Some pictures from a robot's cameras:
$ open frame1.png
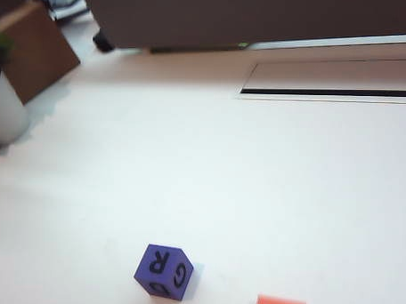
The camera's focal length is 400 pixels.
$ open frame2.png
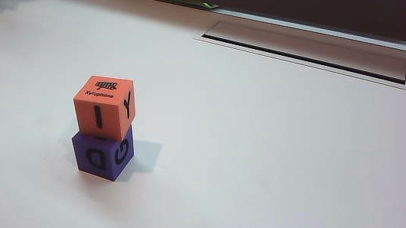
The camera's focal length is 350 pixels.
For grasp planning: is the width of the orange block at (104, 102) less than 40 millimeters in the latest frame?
No
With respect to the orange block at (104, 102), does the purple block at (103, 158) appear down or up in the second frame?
Down
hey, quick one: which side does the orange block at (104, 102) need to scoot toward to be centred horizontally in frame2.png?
Right
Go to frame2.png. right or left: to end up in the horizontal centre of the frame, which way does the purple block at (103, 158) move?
Right
